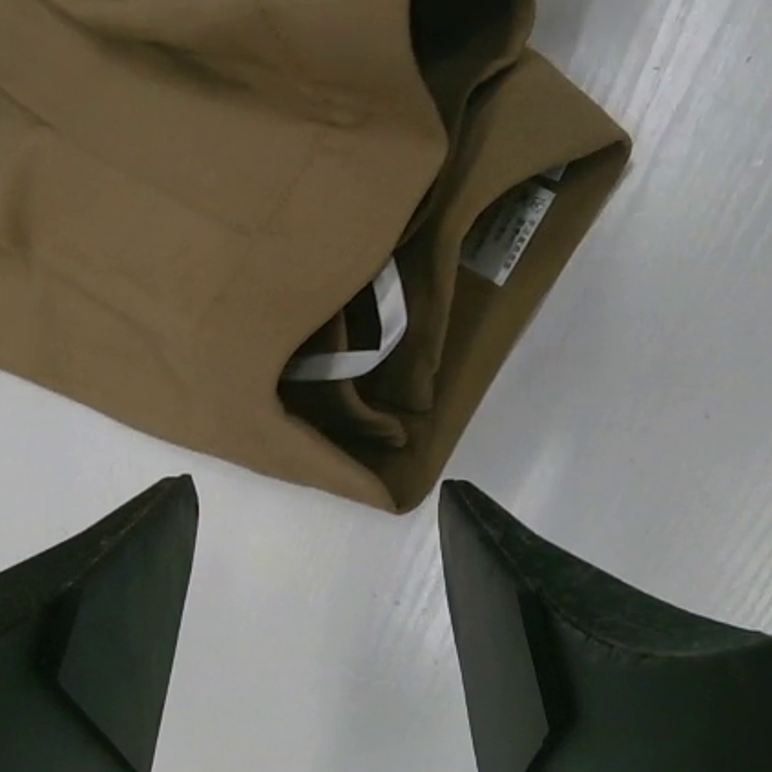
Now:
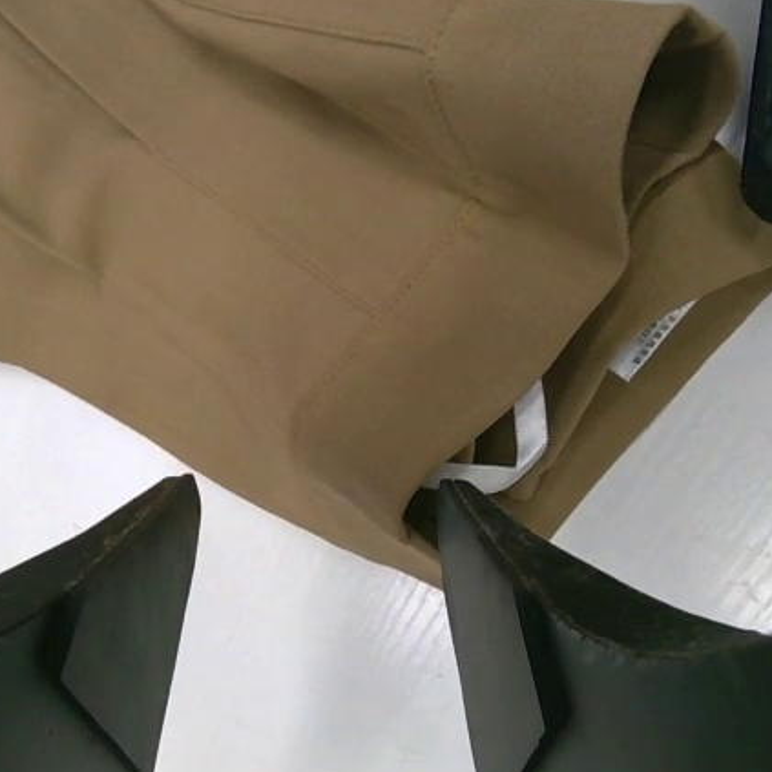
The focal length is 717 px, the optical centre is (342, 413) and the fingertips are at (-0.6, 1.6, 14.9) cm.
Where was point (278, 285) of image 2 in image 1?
[176, 230]
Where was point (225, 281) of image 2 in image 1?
[133, 237]
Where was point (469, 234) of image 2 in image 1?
[326, 152]
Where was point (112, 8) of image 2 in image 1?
[21, 14]
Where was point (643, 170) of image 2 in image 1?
[466, 75]
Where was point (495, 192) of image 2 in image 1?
[342, 110]
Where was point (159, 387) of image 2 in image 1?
[91, 352]
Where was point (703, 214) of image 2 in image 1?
[526, 108]
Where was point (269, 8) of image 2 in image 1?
out of view
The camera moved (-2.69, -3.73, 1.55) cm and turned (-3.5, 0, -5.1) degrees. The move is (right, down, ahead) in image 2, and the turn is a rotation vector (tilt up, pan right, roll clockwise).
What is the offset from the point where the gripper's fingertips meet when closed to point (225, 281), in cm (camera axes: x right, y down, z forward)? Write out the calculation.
Same point in image 1: (133, 237)
Lens distortion: small
Corrected for the turn = (133, 237) rotated by (3.5, 0, 5.1) degrees = (148, 171)
Parallax in y = 171 - 281 = -110 px
Pixels from centre = 171 - 413 = -242 px
Depth = (focal length · move down - pixels from centre · move ahead) / parallax = (717 · (-3.73) - (-242) · 1.55) / (-110) = (-2674.41 - (-375.1)) / (-110) = -2299.31 / (-110) = 20.9 cm
Right of the camera = (x - centre x) · depth / focal length = (225 - 342) · 20.9 / 717 = -3.4 cm
Down from the camera = (y - centre y) · depth / focal length = (281 - 413) · 20.9 / 717 = -3.8 cm
From the fingertips = (right, down, depth) - fingertips = (-3.4, -3.8, 20.9) - (-0.6, 1.6, 14.9) = (-2.8, -5.4, 6.0) cm
Is that point where the fingertips would close? no
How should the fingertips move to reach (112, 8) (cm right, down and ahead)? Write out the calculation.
Same point in image 1: (21, 14)
Lens distortion: small
Corrected for the turn = (21, 14) rotated by (3.5, 0, 5.1) degrees = (49, -74)
Parallax in y = -74 - 8 = -82 px
Pixels from centre = -74 - 413 = -487 px
Depth = (focal length · move down - pixels from centre · move ahead) / parallax = (717 · (-3.73) - (-487) · 1.55) / (-82) = (-2674.41 - (-754.85)) / (-82) = -1919.56 / (-82) = 23.4 cm
Right of the camera ≈ -7.6 cm
Down from the camera ≈ -13.4 cm
From the fingertips = (right, down, depth) - fingertips = (-7.6, -13.4, 23.4) - (-0.6, 1.6, 14.9) = (-7.0, -15.0, 8.5) cm
Is that point where the fingertips would close? no
